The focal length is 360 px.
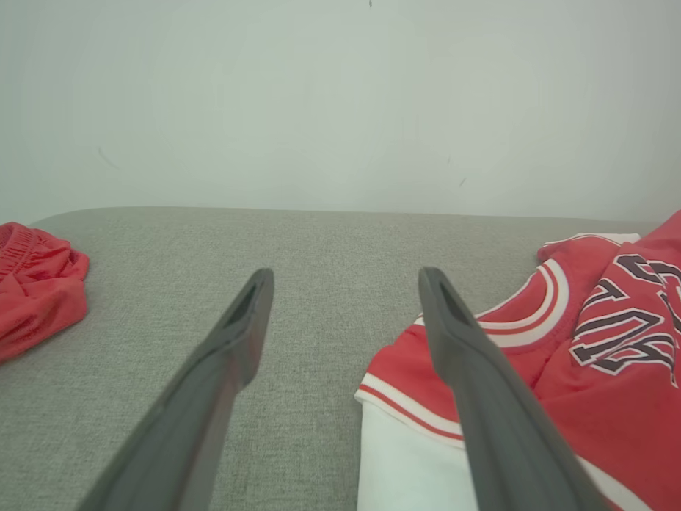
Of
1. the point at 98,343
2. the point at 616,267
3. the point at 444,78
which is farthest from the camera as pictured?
the point at 444,78

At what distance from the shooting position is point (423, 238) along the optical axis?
38.0cm

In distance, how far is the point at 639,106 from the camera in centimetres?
57.1

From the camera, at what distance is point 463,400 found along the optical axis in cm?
7.5

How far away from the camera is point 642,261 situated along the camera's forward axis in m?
0.280

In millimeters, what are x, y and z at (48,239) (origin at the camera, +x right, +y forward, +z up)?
(-264, 312, 14)

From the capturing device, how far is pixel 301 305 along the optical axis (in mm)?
272

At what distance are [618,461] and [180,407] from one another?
196 mm

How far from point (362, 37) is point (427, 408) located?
50.4 centimetres

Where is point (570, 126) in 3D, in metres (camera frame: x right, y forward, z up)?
(0.381, 0.580, 0.213)

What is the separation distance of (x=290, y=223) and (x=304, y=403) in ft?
0.795

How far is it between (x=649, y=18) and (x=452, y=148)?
0.344 meters

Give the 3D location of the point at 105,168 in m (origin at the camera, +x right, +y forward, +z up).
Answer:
(-0.372, 0.556, 0.138)

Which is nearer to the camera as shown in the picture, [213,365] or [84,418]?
[213,365]

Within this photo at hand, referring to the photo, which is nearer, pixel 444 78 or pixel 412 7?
pixel 412 7

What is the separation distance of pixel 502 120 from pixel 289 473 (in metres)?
0.590

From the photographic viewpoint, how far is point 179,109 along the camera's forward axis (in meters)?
0.529

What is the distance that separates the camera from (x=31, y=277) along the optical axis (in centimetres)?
27.4

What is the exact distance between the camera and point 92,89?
50.6 centimetres

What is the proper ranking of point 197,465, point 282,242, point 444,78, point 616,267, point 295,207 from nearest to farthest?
point 197,465 → point 616,267 → point 282,242 → point 444,78 → point 295,207

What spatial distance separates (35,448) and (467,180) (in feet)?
2.048

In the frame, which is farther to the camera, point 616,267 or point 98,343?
point 616,267

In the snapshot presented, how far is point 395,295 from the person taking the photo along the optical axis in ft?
0.943
